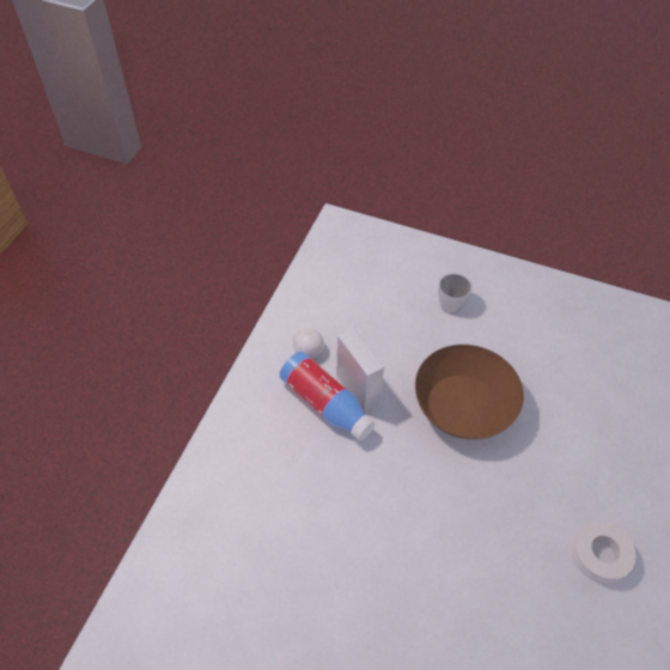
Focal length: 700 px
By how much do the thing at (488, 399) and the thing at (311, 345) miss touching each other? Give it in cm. 13.3 centimetres
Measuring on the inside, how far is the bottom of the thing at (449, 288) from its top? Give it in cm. 4.4 centimetres
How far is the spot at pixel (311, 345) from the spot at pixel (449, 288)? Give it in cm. 22.8 centimetres
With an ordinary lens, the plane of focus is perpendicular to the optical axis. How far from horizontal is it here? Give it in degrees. 36 deg
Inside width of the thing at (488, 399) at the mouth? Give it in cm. 13.6 centimetres
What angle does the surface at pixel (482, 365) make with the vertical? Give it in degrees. 32 deg
